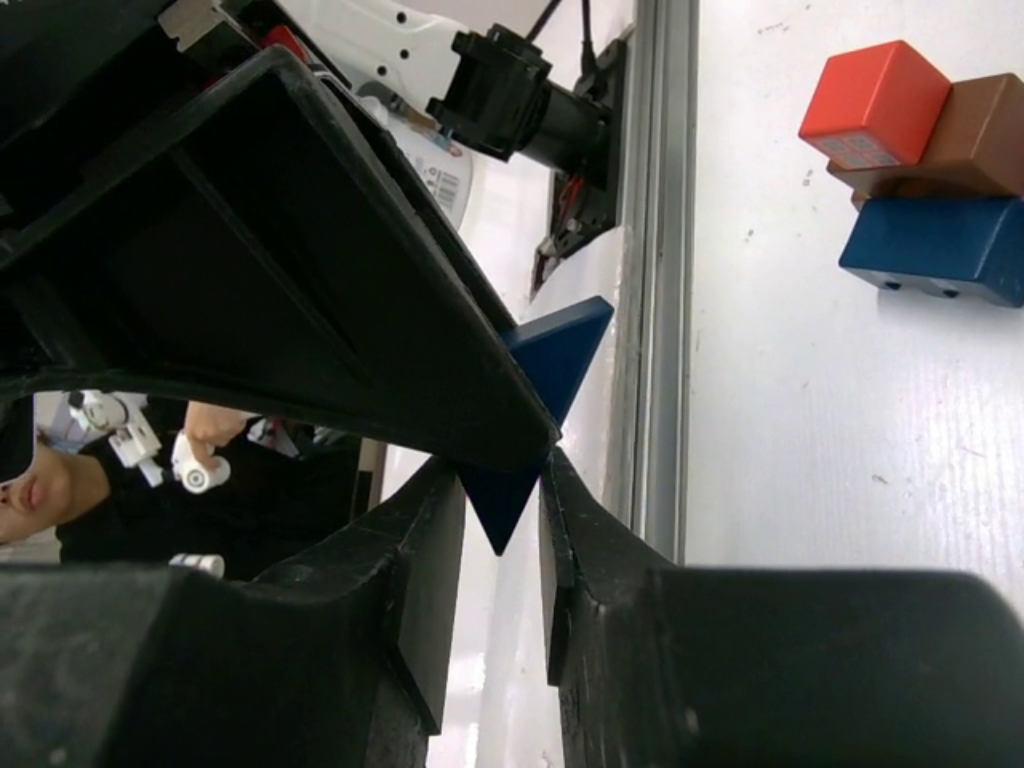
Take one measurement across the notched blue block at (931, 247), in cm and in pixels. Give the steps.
Actual span ~ 3.5 cm
Endpoints: (931, 199), (931, 293)
Apparent span = 293 - 199 = 94 px
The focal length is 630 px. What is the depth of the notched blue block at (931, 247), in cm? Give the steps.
Distance from the camera = focal length * actual span / apparent span = 630 * 3.5 / 94 = 23.5 cm
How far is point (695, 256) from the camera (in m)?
0.390
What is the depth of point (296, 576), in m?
0.072
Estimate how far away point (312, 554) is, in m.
0.083
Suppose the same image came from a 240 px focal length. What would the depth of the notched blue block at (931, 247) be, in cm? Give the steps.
Distance from the camera = focal length * actual span / apparent span = 240 * 3.5 / 94 = 8.9 cm
